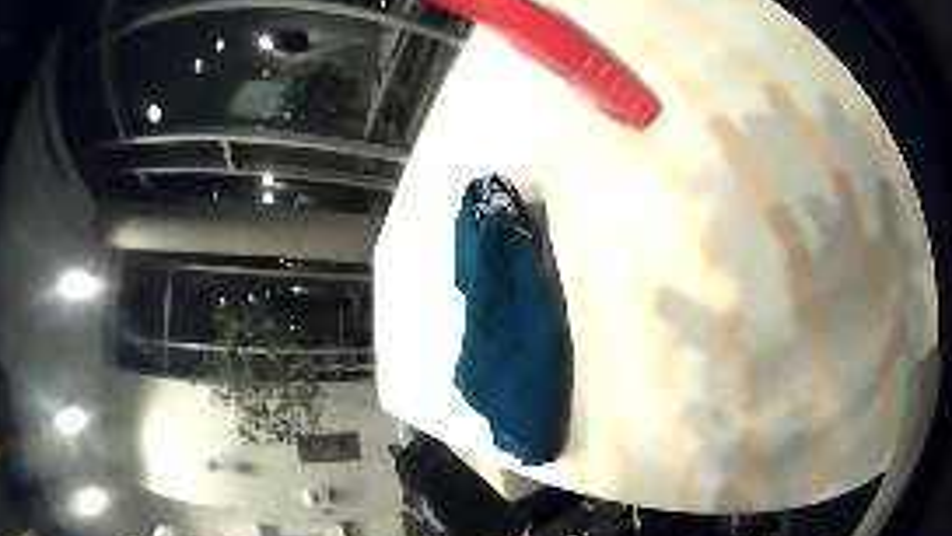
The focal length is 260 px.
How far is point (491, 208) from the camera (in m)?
0.298
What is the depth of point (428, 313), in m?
0.683
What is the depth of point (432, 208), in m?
0.723
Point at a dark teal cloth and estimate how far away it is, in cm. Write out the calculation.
Position in the image: (512, 366)
Opposite edges: (467, 320), (561, 320)
Apparent size = 561 − 467 = 94 px
Actual size ≈ 10.2 cm
Distance from the camera = focal length × actual size / apparent size = 260 × 10.2 / 94 = 28.2 cm
